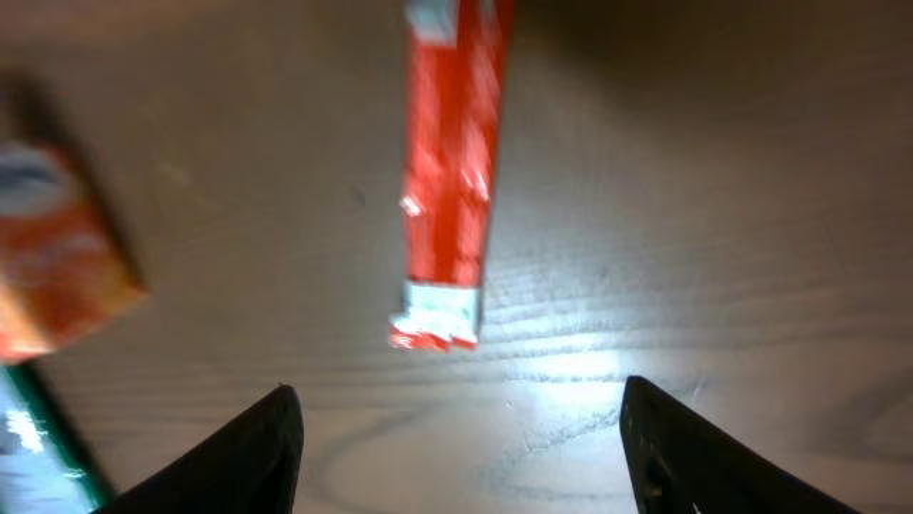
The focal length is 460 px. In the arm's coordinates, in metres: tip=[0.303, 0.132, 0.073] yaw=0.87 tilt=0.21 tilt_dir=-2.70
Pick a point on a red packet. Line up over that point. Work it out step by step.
Red packet: at (461, 27)
Going straight down, the gripper lands at: (498, 272)
Error right in the picture ~ -0.012 m
Error up in the picture ~ 0.082 m
Picture right, in the arm's axes = (cos(yaw), sin(yaw)) = (cos(0.87), sin(0.87)) = (0.645, 0.764)
Picture up, in the arm's axes = (-sin(yaw), cos(yaw)) = (-0.764, 0.645)
Move = error right * picture right + error up * picture up = -0.012 * (0.645, 0.764) + 0.082 * (-0.764, 0.645) = (-0.070, 0.044) m
Goal = tip + move = (0.303, 0.132) + (-0.070, 0.044) = (0.233, 0.176) m
Length of the move = sqrt((-0.070)**2 + 0.044**2) = 0.083 m
Lined up to begin with (within 0.02 m)? 0.083 >= 0.02, so no
